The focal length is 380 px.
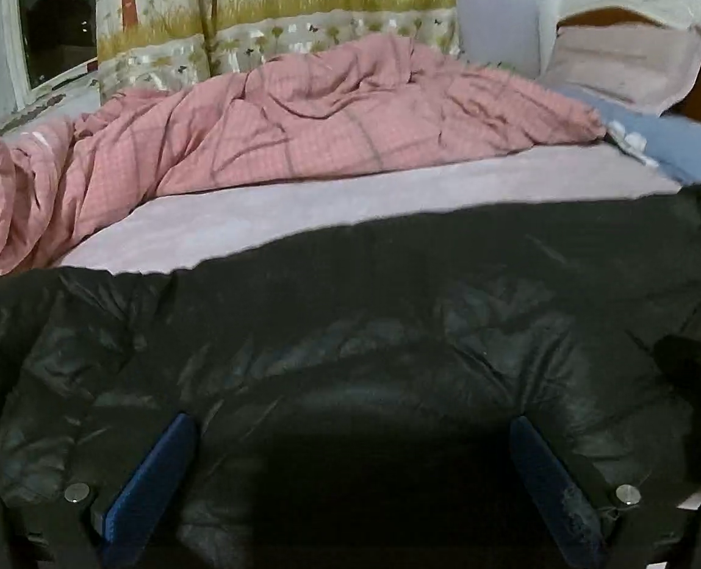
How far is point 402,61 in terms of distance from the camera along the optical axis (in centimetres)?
69.9

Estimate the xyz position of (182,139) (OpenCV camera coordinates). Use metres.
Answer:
(-0.279, -0.246, 0.548)

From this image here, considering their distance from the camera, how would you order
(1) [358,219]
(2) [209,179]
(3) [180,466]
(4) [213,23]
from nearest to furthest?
1. (3) [180,466]
2. (1) [358,219]
3. (2) [209,179]
4. (4) [213,23]

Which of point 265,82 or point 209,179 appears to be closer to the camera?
point 209,179

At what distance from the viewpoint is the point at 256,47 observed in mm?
970

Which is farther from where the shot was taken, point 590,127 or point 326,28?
point 326,28

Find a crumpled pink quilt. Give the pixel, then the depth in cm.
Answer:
[241,142], 52.3 cm

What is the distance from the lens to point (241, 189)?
511mm

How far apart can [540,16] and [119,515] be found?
172.7cm

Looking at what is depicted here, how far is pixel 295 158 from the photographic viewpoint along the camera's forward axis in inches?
19.76

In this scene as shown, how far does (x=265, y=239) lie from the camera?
1.253 ft

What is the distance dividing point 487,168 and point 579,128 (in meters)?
0.264

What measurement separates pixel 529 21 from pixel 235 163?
1.378 m

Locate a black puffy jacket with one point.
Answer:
(351, 337)

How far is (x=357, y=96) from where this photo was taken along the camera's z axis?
600 millimetres

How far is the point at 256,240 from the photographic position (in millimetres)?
383

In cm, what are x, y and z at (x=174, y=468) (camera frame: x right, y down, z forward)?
(-4.9, 5.0, 8.6)

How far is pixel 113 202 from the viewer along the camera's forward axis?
48.0cm

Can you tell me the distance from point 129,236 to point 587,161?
708 millimetres

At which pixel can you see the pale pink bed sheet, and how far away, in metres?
(241, 215), 0.440 metres
